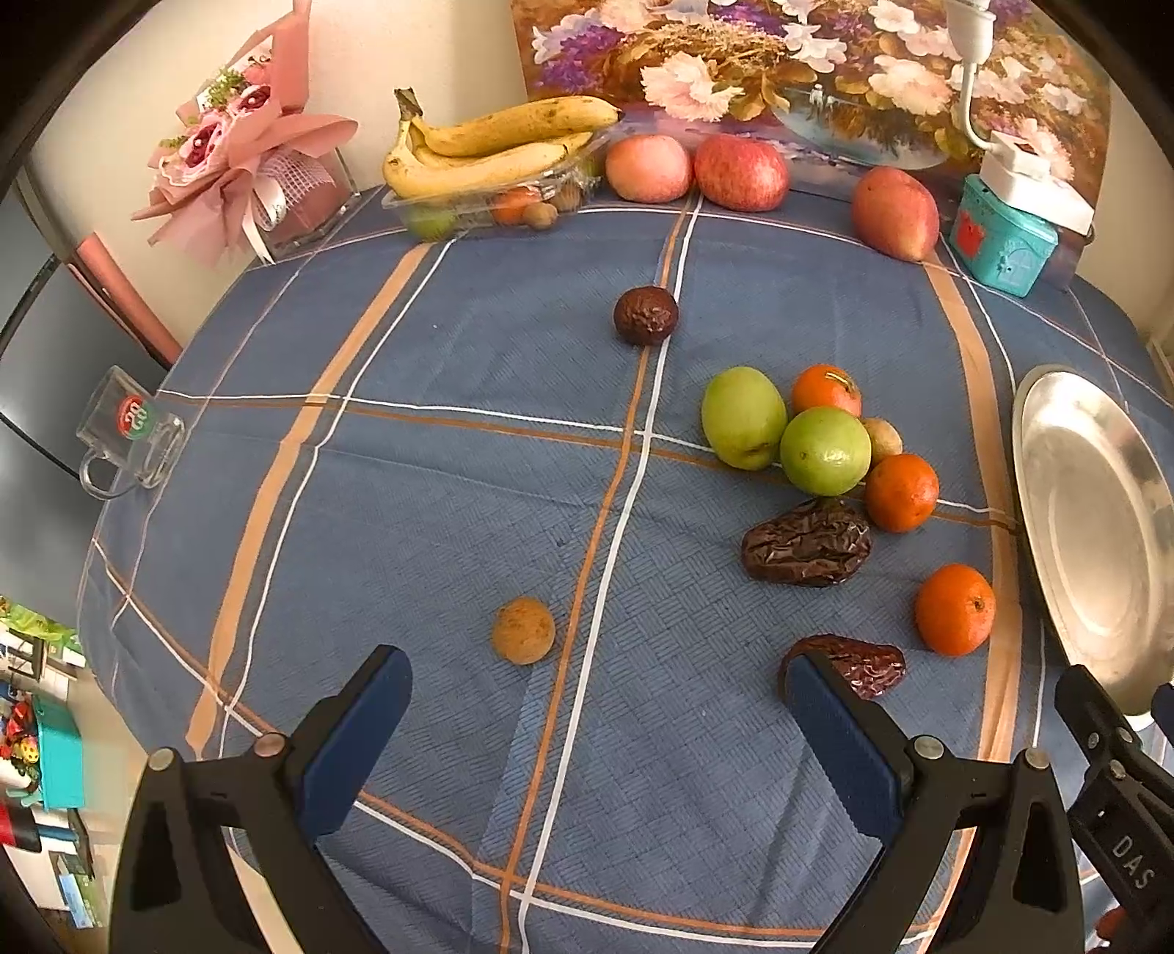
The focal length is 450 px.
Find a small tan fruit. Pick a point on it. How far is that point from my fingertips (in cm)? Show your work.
Where the fingertips would meet: pixel (593, 632), depth ≈ 13.1 cm
Small tan fruit: pixel (523, 627), depth ≈ 16.5 cm
Ahead = object depth - fingertip depth = 16.5 - 13.1 = 3.4 cm
Right of the fingertips ≈ -2.6 cm
Down from the fingertips ≈ 0.8 cm
Distance = √(ahead² + right² + down²) = √(3.4² + (-2.6)² + 0.8²) = 4.4 cm
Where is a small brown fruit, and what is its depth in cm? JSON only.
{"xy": [646, 312], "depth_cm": 21.5}
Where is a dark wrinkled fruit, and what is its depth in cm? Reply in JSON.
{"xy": [817, 544], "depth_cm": 15.5}
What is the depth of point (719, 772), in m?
0.148
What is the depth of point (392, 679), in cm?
9.1
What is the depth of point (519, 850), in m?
0.143
